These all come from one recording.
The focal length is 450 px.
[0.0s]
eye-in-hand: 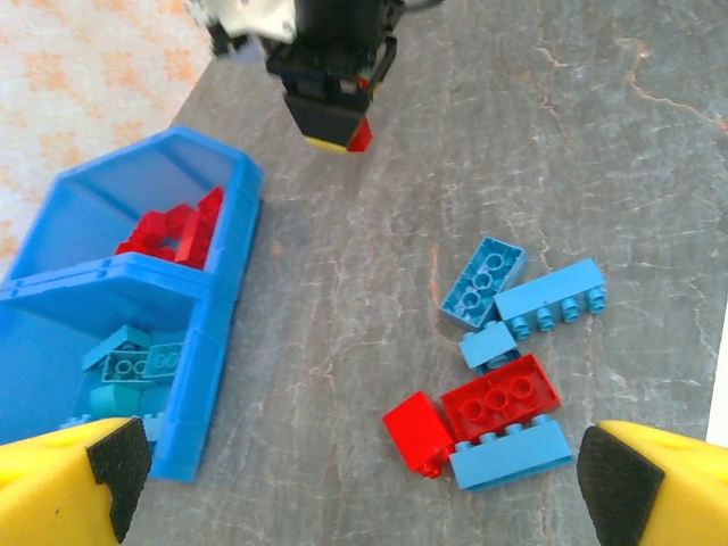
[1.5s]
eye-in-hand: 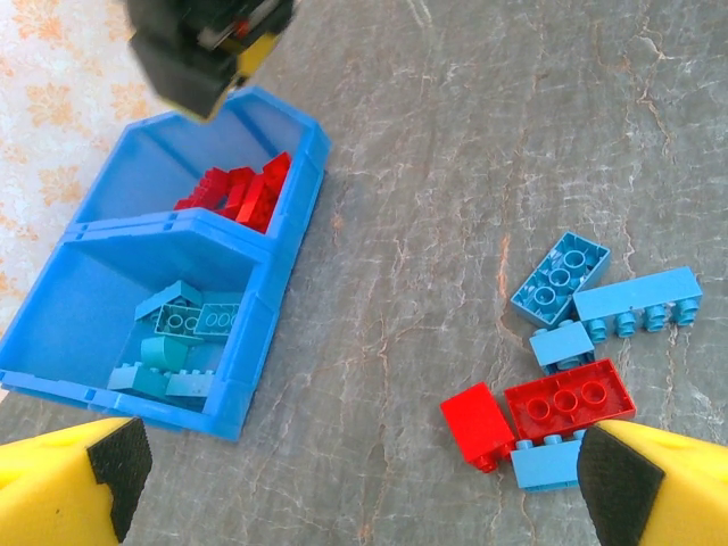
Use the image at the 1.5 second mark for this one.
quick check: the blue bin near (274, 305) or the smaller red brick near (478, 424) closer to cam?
the smaller red brick
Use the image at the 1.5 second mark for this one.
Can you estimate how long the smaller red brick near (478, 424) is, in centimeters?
4.8 cm
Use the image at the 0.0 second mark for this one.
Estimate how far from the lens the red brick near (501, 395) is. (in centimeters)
27.3 cm
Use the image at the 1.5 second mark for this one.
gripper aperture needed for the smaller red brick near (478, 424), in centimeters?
3.2 cm
